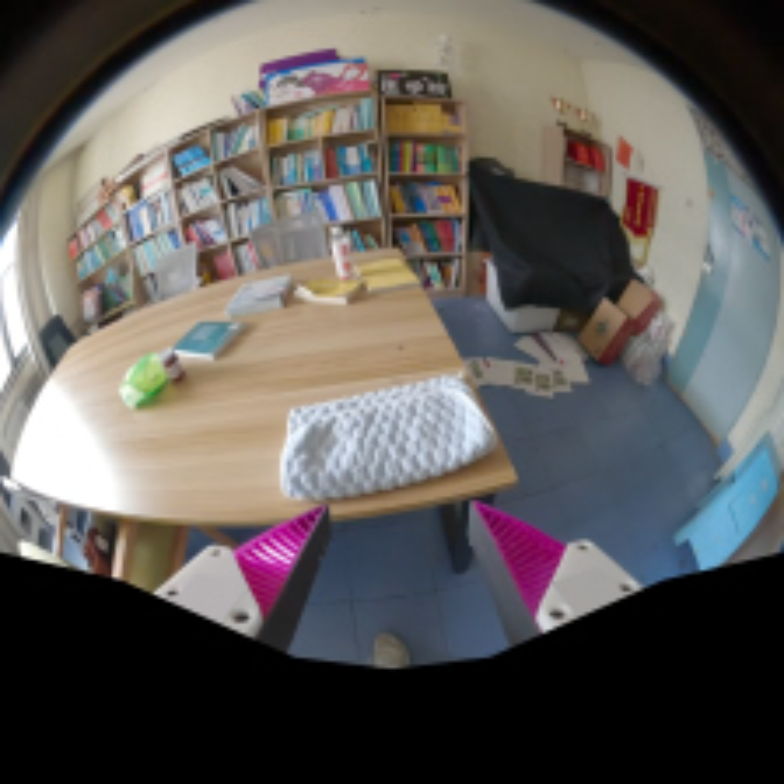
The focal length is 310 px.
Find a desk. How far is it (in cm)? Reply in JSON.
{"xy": [211, 421], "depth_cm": 59.4}
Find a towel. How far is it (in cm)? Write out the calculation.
Location: (386, 435)
Edges: (283, 462), (484, 417)
Span in the image = √((484 - 283)² + (462 - 417)²) = 206 px
Physical span ≈ 32.9 cm
Distance = focal length · physical span / span in the image = 310 · 32.9 / 206 = 49.5 cm
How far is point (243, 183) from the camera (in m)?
1.664
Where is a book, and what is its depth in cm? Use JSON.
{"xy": [215, 341], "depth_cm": 81.0}
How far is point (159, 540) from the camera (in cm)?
58.6
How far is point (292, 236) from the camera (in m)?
1.575
